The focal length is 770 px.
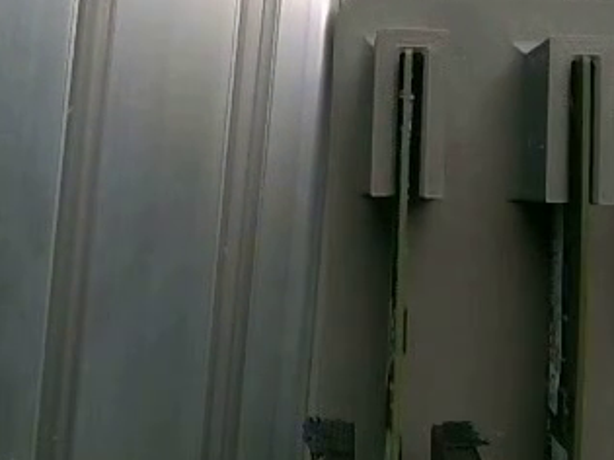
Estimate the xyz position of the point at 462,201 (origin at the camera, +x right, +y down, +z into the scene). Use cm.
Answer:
(3.7, -0.7, 17.9)

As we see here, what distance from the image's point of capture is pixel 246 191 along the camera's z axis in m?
0.189

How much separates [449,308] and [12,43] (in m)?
0.124

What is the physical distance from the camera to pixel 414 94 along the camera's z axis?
15.9 cm

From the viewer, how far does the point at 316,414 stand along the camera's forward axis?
0.186m

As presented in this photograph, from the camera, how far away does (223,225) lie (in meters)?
0.189

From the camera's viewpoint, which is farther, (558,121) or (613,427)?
(613,427)

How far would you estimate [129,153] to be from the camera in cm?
18.9

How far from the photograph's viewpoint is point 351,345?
0.603ft

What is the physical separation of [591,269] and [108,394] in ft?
0.389

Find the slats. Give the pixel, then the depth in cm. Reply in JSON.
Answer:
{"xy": [28, 260], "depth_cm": 19.1}

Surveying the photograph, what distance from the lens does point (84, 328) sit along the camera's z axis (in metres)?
0.192

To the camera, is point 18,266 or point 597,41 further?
point 18,266

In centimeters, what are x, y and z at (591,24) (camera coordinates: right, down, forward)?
(6.8, -4.9, 17.6)

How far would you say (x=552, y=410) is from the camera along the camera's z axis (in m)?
0.173

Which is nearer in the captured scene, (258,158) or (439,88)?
(439,88)

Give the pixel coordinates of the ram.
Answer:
(396, 260)

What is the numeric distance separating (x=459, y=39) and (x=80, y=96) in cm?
9.3

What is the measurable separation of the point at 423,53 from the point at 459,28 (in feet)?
0.094
